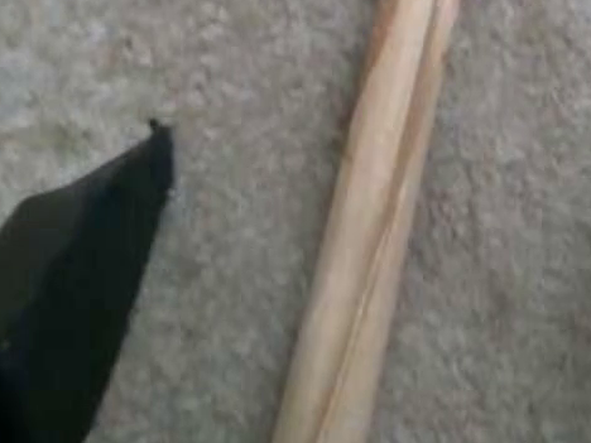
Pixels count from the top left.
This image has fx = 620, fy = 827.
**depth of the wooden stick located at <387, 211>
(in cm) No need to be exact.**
11 cm.

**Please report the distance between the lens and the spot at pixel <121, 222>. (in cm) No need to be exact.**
10 cm.

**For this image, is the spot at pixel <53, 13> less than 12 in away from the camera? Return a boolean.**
True

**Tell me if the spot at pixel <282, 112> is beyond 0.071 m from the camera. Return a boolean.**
True

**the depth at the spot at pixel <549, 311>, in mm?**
116 mm.

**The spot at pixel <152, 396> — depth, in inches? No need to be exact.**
5 in.

